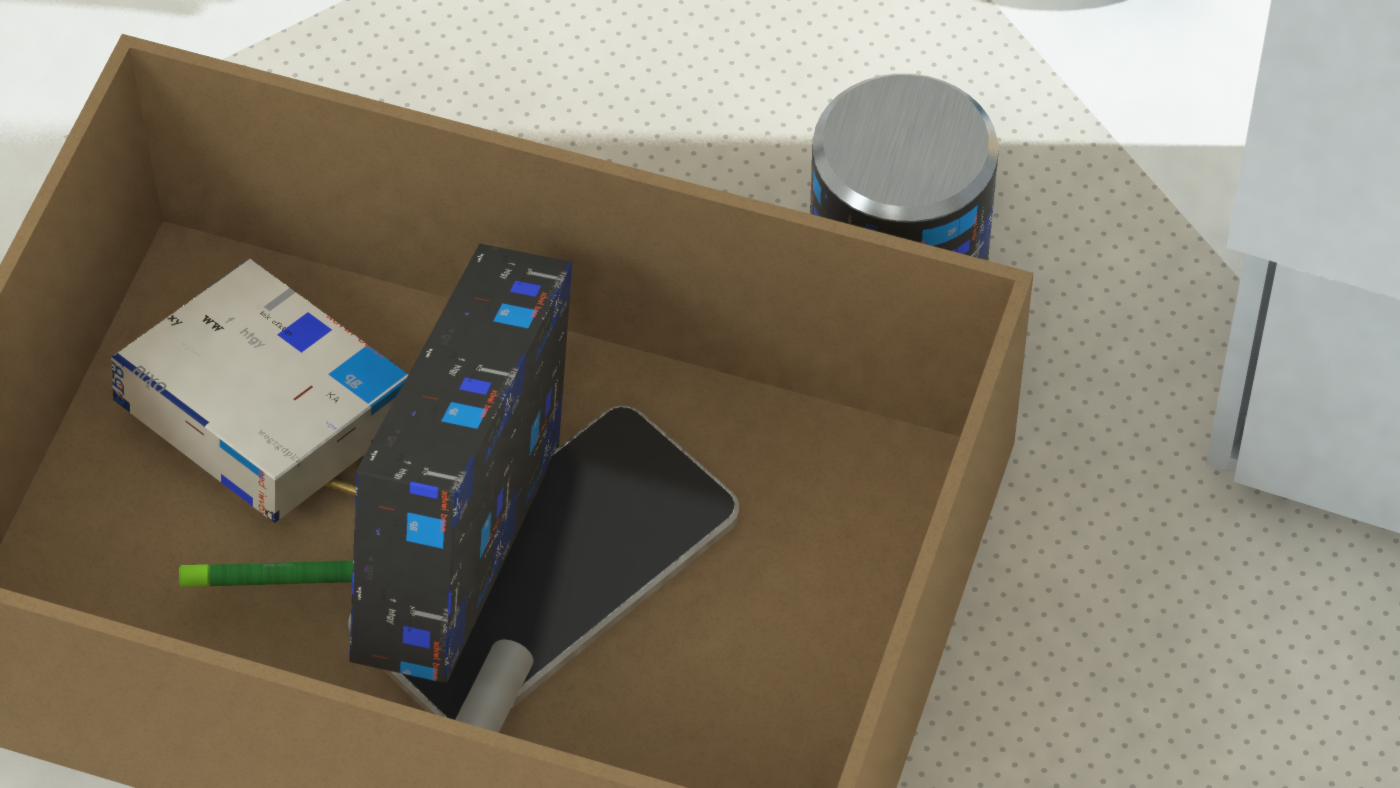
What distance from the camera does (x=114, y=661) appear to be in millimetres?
1465

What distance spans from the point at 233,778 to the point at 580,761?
0.165m

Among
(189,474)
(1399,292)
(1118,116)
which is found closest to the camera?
(1399,292)

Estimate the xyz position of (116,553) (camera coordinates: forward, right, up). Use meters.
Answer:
(1.605, -0.235, -0.064)

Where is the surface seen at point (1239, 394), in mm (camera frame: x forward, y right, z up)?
(1584, 214, 0)

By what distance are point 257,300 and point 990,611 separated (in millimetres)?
326

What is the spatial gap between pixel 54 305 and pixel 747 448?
0.286 meters

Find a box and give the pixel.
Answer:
[258,388]

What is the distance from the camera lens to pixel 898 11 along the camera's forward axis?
69.47 inches

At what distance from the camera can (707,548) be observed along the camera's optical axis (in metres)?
1.603

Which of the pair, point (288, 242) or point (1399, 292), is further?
point (288, 242)

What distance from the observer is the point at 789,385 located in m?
1.645

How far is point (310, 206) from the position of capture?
165.2cm

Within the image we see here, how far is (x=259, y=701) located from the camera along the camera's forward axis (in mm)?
1454

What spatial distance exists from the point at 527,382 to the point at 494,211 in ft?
0.331

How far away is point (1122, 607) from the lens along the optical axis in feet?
5.227

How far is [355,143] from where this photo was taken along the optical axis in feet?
5.264

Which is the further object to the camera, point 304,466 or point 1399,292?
point 304,466
